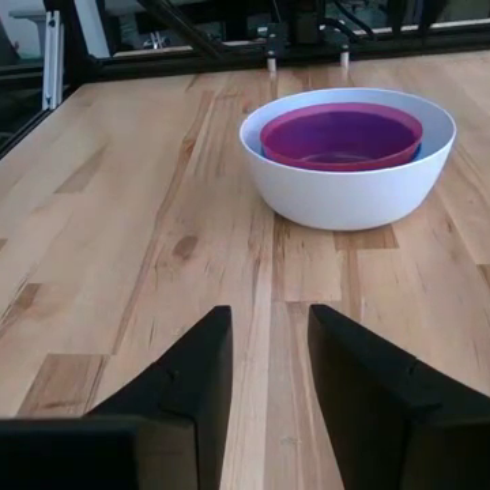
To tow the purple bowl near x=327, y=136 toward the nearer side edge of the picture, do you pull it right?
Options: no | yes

yes

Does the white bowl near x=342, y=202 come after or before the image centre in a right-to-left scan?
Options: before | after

before

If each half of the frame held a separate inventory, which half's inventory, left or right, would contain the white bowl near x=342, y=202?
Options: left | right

right

